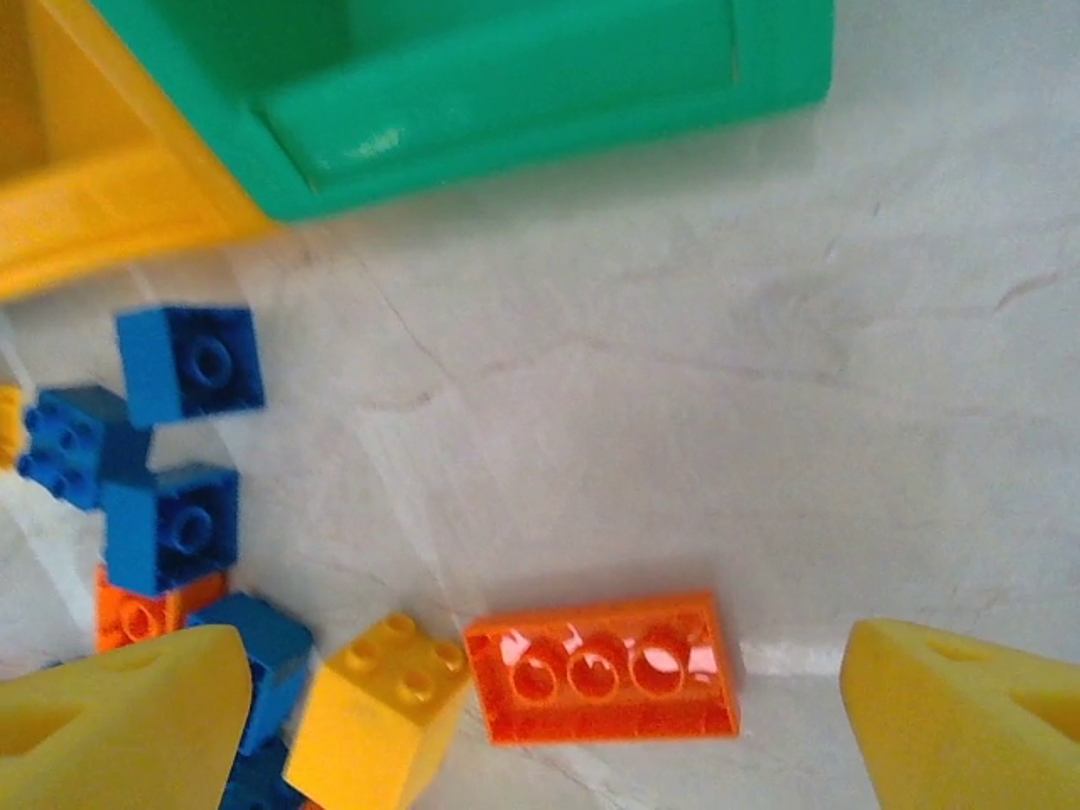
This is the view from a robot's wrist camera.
Q1. Guess how far the long orange-red brick is from the lens.
A1. roughly 6 inches

Q2. I'm wondering whether the long orange-red brick is less wide than 0.7 inches. Return a boolean.
A2. false

